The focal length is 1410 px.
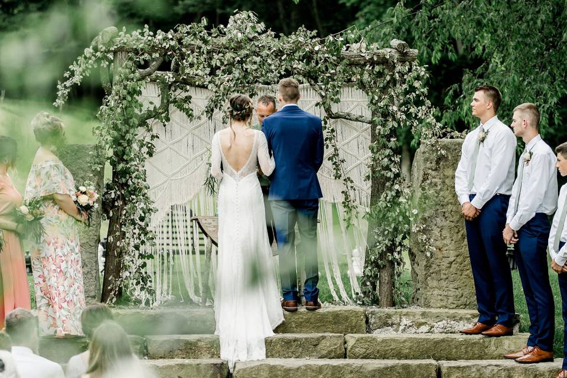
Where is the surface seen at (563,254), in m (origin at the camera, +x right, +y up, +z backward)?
(1.60, -0.37, -8.08)

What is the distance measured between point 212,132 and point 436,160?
6.60 ft

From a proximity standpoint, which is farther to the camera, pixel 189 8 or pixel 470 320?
pixel 470 320

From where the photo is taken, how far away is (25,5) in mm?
2131

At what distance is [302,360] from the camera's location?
8961 mm

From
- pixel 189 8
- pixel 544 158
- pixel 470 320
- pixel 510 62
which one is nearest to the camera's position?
pixel 189 8

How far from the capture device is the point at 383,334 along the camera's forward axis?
9.77 meters

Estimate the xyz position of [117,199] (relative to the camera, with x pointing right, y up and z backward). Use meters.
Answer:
(-1.31, -0.08, -11.18)

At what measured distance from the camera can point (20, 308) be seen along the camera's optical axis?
577 cm

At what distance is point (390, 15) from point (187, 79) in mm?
8747

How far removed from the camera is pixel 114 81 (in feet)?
36.4

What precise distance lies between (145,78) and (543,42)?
284 inches

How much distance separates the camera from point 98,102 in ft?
7.70

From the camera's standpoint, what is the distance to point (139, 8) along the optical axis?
1.95m

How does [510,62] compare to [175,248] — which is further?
[510,62]

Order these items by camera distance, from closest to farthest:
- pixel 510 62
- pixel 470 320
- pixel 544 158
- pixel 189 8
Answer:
pixel 189 8 → pixel 544 158 → pixel 470 320 → pixel 510 62

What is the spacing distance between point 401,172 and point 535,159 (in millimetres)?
2972

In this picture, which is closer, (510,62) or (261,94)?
(261,94)

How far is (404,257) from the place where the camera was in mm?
12211

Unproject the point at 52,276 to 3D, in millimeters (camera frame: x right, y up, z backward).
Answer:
(-1471, -555, -9016)

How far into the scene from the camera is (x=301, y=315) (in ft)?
32.7

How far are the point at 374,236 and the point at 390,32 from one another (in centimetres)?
795

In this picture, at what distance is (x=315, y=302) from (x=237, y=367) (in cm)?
135
